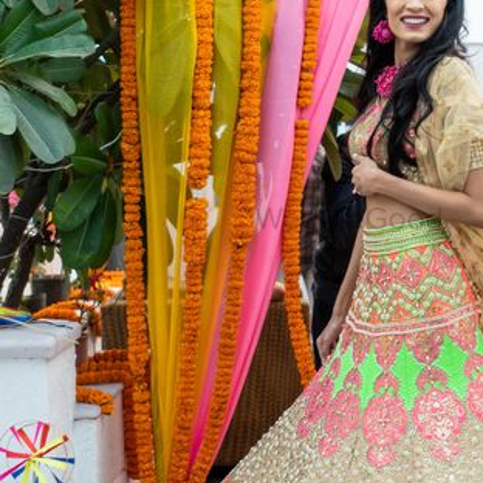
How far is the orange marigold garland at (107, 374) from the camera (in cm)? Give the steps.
Endpoints: (119, 348), (128, 477)
Actual span ≈ 39.2 cm
Apparent span = sqrt((128 - 119)^2 + (477 - 348)^2) = 129 px
Focal length ≈ 1260 px
Distance from the camera = focal length * actual span / apparent span = 1260 * 39.2 / 129 = 382.9 cm
